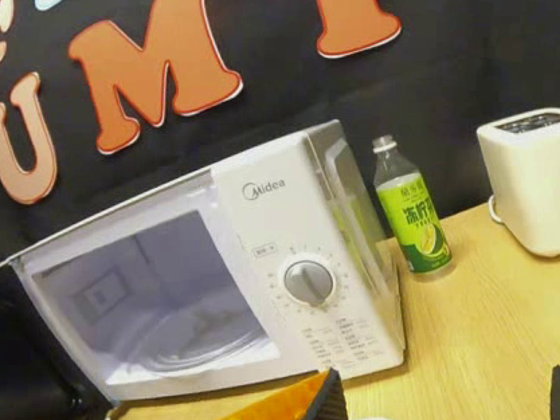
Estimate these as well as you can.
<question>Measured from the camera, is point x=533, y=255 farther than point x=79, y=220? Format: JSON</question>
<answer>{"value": false}</answer>
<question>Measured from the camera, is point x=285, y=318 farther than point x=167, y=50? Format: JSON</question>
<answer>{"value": false}</answer>
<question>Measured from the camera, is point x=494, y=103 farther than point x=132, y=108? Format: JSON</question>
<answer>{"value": false}</answer>
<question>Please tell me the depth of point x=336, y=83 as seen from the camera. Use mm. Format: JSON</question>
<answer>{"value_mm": 750}</answer>
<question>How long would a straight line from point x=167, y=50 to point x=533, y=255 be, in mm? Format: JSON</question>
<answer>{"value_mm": 761}</answer>
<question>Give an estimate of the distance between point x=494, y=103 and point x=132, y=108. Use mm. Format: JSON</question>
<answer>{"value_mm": 720}</answer>
